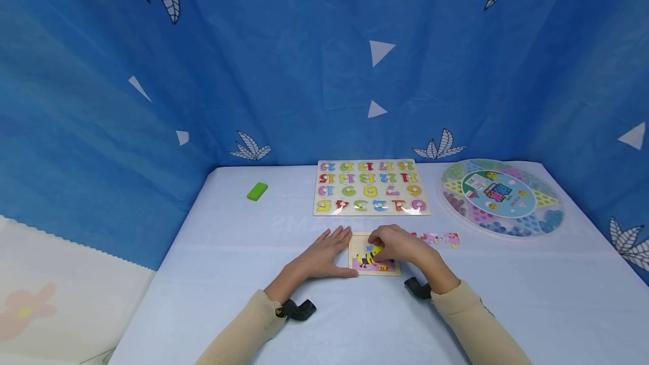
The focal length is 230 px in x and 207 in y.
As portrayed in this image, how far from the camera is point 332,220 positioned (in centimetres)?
58.8

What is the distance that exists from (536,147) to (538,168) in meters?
0.07

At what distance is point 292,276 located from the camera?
445 mm

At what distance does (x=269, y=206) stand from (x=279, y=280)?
0.24 m

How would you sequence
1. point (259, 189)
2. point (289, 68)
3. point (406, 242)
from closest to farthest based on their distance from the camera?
point (406, 242) → point (289, 68) → point (259, 189)

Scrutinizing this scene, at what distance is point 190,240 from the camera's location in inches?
22.52

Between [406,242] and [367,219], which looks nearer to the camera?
[406,242]

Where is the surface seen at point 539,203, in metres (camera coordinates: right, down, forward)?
(0.523, 0.056, 0.570)

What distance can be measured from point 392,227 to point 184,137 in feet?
1.78

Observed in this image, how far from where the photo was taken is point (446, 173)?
655 mm

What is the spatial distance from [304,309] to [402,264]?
22.8 centimetres

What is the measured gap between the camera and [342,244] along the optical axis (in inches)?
20.37

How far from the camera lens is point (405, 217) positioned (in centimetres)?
58.8

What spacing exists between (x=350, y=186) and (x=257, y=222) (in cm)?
27.2

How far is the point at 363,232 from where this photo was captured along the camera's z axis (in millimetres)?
563

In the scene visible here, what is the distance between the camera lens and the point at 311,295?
1.536 ft

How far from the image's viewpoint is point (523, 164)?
67.3 cm

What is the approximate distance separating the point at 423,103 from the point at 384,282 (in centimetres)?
46.7

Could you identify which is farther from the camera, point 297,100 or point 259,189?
point 259,189

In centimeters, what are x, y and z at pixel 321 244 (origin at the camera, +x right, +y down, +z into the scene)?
(-0.8, 15.4, 52.3)

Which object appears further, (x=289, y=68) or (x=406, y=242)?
(x=289, y=68)

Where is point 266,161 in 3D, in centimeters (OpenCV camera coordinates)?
(-18.8, -7.7, 74.7)

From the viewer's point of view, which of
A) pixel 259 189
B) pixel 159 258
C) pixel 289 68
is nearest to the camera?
pixel 289 68
